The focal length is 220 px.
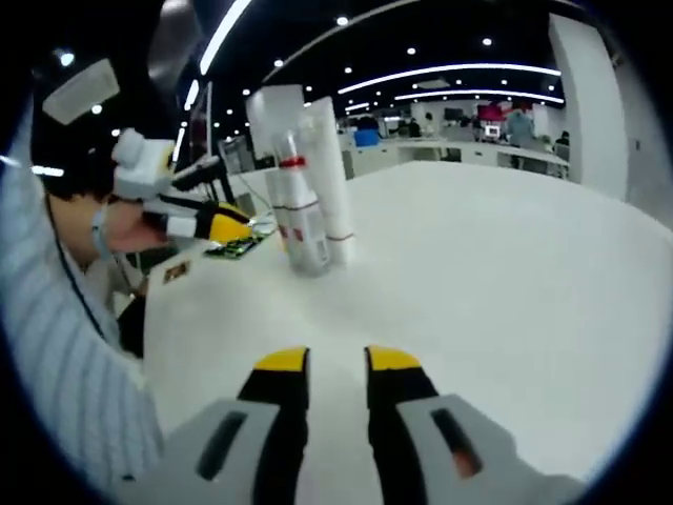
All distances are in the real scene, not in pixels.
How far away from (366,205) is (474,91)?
220.11 inches

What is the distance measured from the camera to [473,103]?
3533 mm

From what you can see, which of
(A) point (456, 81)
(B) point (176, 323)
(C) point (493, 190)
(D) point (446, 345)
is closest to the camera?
(D) point (446, 345)

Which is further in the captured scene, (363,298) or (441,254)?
(441,254)

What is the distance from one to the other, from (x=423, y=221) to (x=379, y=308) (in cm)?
21.2

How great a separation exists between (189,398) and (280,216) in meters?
0.214

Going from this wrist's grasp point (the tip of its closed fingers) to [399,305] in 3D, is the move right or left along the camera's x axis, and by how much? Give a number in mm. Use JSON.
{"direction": "right", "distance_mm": 47}

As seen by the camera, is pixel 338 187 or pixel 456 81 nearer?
pixel 338 187

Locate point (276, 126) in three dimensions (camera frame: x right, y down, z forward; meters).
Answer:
(-1.154, -2.337, 3.583)

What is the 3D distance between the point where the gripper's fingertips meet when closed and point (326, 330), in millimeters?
63

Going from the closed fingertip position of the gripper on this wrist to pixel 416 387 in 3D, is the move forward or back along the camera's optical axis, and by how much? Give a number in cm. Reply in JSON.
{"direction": "back", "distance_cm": 5.8}

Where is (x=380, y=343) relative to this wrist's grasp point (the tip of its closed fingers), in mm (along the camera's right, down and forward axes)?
(23, 19, 35)

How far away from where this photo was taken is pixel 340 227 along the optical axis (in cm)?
24.3

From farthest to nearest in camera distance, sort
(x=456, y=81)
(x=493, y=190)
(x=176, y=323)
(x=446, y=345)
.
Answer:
(x=456, y=81) → (x=493, y=190) → (x=176, y=323) → (x=446, y=345)

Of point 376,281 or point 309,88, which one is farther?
point 309,88

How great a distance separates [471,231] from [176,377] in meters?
0.416

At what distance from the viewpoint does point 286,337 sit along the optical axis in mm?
184

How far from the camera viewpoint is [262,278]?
0.278 meters

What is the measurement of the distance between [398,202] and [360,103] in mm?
5663

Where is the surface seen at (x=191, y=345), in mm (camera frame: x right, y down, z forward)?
(-154, 101, 181)

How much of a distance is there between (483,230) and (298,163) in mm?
284

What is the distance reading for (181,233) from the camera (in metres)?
0.195

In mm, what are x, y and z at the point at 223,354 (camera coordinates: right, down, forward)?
(-107, 98, 171)

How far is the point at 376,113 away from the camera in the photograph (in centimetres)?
480.8

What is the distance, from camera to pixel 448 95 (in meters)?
3.850

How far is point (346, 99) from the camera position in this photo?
4.687 metres

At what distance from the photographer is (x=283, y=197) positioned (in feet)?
0.747
